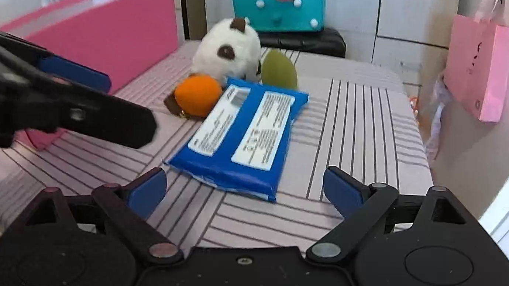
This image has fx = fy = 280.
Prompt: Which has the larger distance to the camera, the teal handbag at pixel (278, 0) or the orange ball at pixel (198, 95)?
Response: Probably the teal handbag.

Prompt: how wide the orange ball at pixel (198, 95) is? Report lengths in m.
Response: About 0.039 meters across.

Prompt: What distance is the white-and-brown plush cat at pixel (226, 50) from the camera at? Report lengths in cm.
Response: Roughly 27.8 centimeters.

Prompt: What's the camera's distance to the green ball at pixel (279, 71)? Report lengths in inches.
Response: Estimated at 11.2 inches.

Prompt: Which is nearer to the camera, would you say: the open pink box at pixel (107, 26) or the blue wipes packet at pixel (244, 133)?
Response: Pretty sure it's the blue wipes packet.

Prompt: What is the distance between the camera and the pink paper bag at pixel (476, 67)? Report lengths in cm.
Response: Maybe 56.3 centimeters.

